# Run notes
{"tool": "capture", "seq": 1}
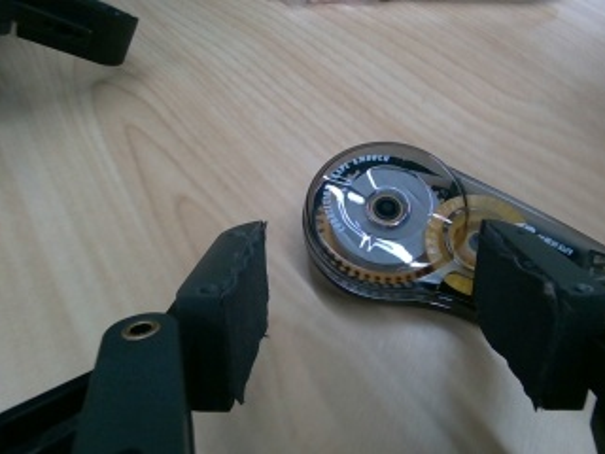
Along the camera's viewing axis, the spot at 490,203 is 0.11 m out.
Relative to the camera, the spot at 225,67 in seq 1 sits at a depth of 0.19 m.
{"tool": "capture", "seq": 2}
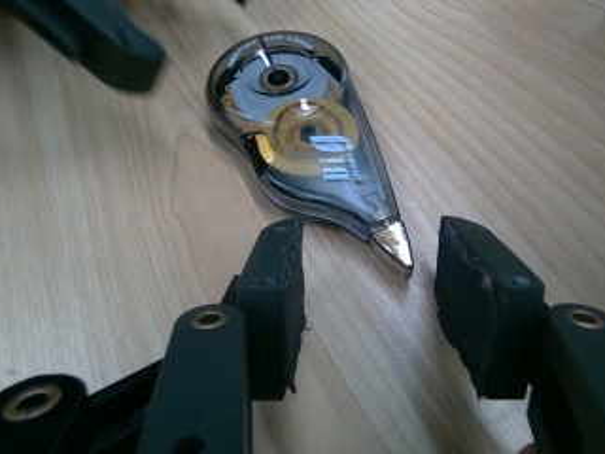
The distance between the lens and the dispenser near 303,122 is 0.12 m.
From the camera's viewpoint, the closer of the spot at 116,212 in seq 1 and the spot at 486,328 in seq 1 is the spot at 486,328 in seq 1.
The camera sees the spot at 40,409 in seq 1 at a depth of 0.06 m.
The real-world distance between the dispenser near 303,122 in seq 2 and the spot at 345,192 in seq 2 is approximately 0.03 m.
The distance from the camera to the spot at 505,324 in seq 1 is 0.08 m.
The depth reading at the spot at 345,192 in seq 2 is 0.10 m.
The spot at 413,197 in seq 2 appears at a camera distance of 0.12 m.
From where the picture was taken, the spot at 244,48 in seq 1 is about 0.20 m away.
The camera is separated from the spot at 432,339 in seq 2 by 0.10 m.
